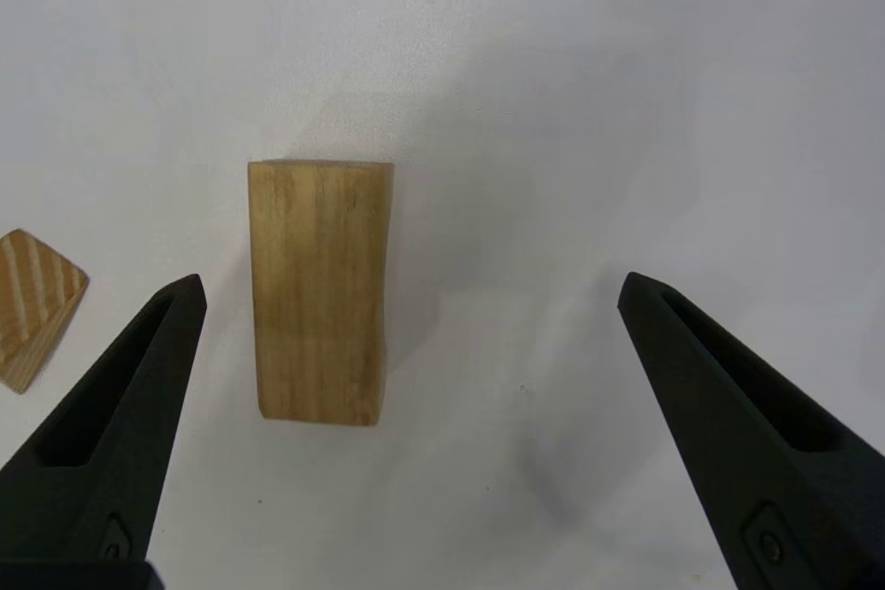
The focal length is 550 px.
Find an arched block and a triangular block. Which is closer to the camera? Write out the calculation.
Arched block: at (320, 291), depth ≈ 12.2 cm
Triangular block: at (2, 309), depth ≈ 14.5 cm
Compare the depths: 12.2 < 14.5
Closer: arched block
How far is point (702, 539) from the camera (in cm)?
16.8
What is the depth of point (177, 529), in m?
0.181
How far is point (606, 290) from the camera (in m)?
0.147
